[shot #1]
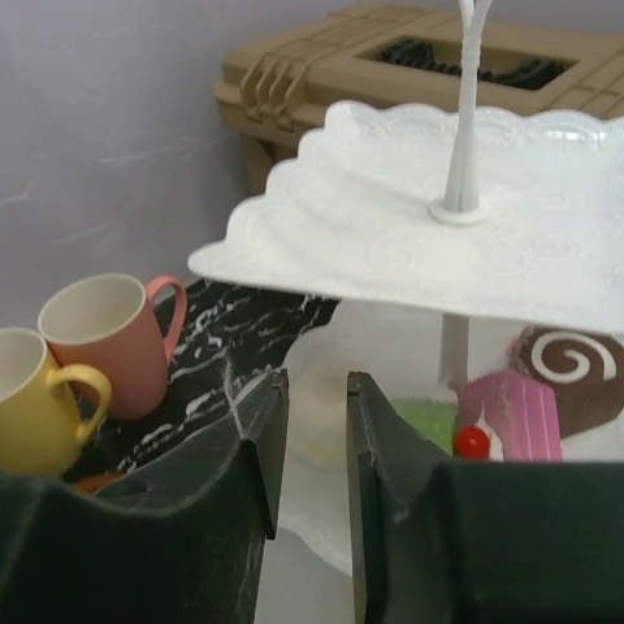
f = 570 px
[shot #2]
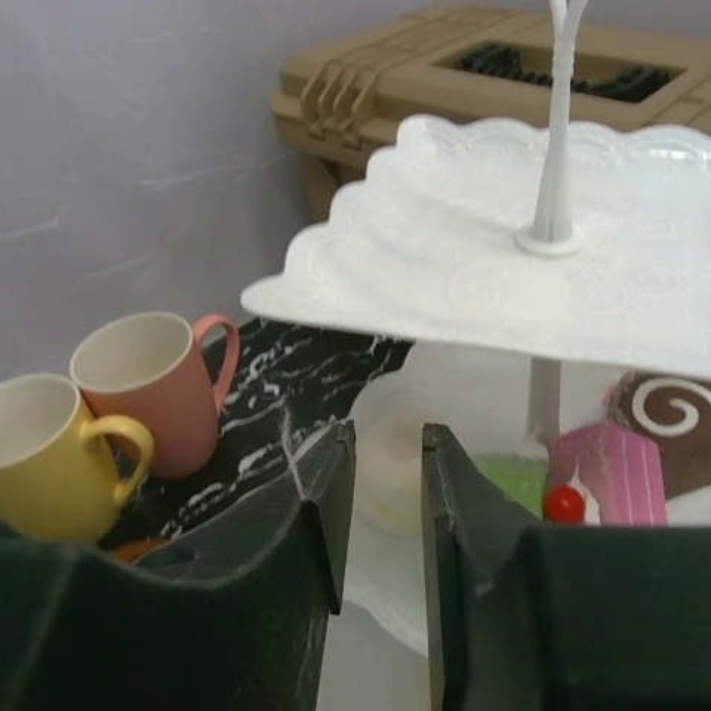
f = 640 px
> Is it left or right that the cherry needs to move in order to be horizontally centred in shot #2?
left
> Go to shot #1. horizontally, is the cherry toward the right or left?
right
